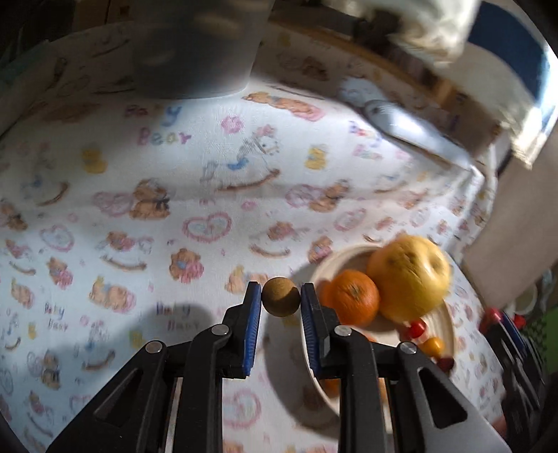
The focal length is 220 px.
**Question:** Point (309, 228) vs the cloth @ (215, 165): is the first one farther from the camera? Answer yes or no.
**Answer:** Yes

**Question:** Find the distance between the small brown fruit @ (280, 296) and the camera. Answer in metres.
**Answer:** ~0.118 m

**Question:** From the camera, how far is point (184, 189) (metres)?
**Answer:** ~0.120 m

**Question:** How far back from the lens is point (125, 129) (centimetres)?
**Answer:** ~8.0 cm

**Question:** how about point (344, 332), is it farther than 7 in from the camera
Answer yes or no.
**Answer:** No

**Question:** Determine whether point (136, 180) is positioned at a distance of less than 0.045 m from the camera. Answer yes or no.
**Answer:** No

